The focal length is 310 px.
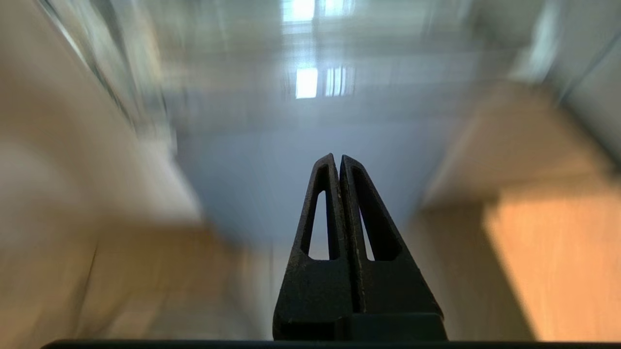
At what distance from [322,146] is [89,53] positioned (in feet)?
1.439

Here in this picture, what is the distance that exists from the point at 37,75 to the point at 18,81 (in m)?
0.035

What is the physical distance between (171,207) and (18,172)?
352mm

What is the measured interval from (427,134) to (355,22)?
0.973 ft

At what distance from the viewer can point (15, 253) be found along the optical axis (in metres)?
1.027

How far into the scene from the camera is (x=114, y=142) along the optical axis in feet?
2.232

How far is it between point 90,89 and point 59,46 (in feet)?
0.288

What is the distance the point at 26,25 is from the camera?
456 millimetres

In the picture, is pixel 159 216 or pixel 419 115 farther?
pixel 159 216

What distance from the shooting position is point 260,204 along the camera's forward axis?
0.817 m

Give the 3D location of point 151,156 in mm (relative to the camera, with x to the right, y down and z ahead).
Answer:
(-377, -44, 732)

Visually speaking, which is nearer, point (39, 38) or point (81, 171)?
point (39, 38)

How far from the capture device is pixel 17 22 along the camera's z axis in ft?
1.480

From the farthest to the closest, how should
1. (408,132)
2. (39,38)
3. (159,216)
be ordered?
1. (159,216)
2. (408,132)
3. (39,38)

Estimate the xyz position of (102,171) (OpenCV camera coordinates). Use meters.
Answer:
(-0.507, -0.008, 0.754)

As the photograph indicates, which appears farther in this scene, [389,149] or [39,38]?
[389,149]

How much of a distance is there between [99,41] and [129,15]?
7.7 cm

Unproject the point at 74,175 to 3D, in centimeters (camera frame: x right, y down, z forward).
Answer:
(-57.1, 0.0, 74.7)

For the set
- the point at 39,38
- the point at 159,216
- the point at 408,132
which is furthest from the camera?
the point at 159,216

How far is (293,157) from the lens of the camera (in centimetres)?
67.9

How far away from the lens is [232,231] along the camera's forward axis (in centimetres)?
93.2

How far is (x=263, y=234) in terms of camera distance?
97.3 cm

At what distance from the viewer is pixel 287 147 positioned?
0.648 m
